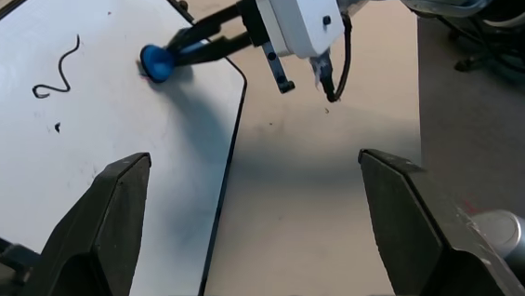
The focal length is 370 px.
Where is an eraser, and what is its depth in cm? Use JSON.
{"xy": [154, 61], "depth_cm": 13.6}
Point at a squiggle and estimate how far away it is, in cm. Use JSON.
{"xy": [59, 68], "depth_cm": 10.7}
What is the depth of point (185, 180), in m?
0.126
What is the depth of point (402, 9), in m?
0.260
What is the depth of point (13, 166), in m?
0.086
